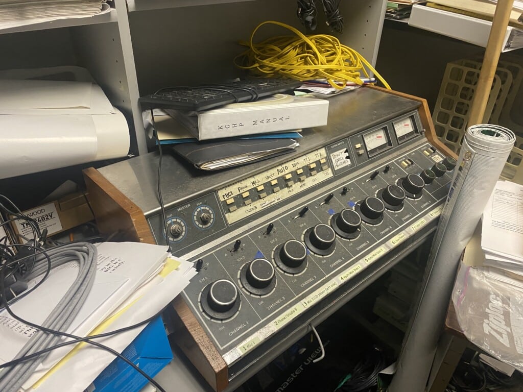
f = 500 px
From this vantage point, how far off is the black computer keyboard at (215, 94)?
The black computer keyboard at (215, 94) sits 109.5cm from the camera.
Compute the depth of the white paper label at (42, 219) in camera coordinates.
The depth of the white paper label at (42, 219) is 109.4cm.
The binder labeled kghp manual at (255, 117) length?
At its longest, the binder labeled kghp manual at (255, 117) measures roughly 33.8cm.
